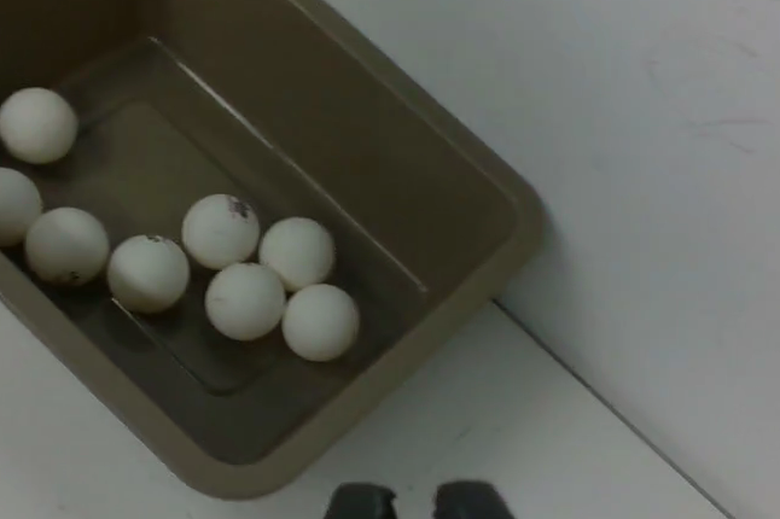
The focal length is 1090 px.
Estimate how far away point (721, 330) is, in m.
0.521
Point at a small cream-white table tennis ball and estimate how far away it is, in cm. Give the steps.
Pixel: (35, 121)
Edges: (36, 88), (36, 163)
Size in pixels = 163 - 88 = 75 px
Physical size ≈ 4.0 cm
Depth = focal length * physical size / size in pixels = 1090 * 4.0 / 75 = 58.1 cm
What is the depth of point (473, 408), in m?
0.582
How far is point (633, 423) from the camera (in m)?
0.609
